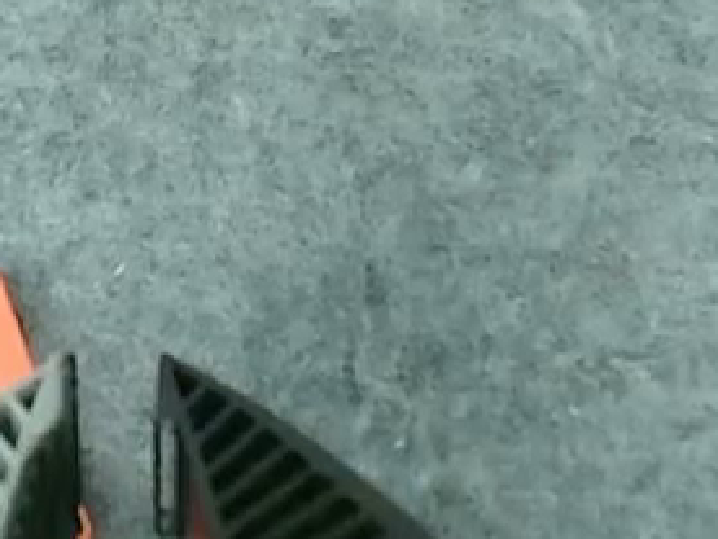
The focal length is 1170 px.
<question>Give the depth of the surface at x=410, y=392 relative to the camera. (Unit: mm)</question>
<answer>About 209 millimetres.</answer>
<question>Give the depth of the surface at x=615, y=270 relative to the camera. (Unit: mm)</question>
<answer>About 227 millimetres.</answer>
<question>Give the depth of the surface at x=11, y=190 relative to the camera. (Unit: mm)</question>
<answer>About 207 millimetres.</answer>
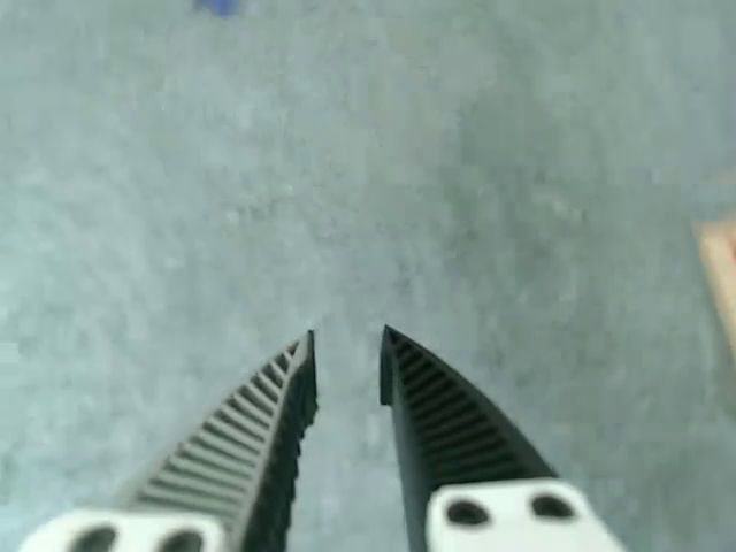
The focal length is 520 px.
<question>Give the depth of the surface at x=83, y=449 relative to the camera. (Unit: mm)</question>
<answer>About 246 millimetres.</answer>
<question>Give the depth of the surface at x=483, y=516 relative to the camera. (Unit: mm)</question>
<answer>About 74 millimetres.</answer>
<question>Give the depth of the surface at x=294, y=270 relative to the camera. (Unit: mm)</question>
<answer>About 244 millimetres.</answer>
